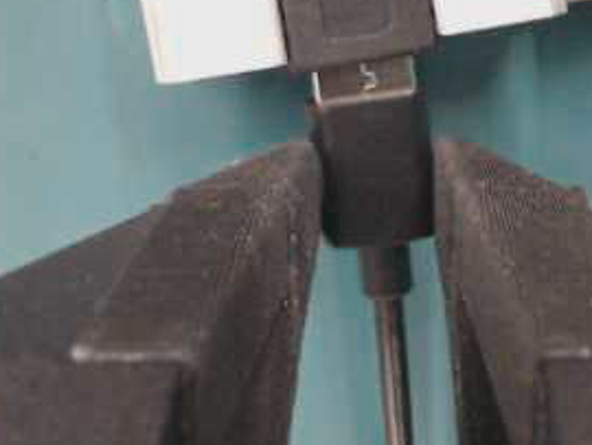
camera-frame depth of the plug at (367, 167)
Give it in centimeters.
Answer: 16.6 cm
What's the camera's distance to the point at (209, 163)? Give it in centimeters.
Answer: 17.4 cm
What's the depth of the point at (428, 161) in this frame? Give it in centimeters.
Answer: 16.6 cm
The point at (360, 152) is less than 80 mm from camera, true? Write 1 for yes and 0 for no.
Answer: 0
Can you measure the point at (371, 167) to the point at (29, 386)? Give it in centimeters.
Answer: 8.9 cm
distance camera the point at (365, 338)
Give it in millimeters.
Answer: 180 mm
